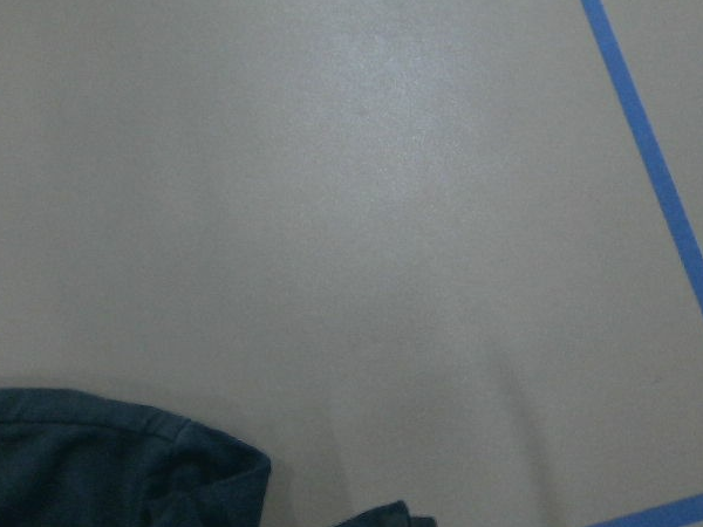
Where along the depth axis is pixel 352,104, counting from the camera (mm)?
260 millimetres.
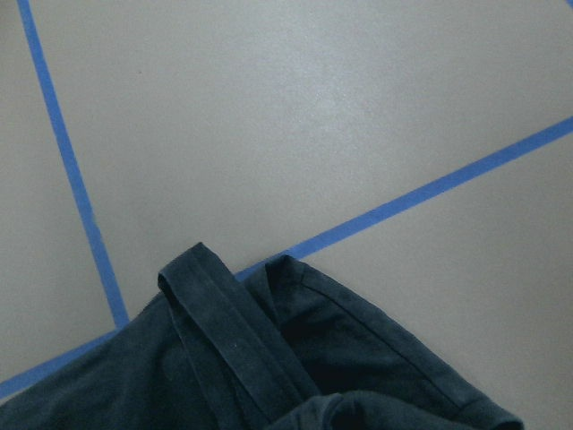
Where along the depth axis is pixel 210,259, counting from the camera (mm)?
272 millimetres.
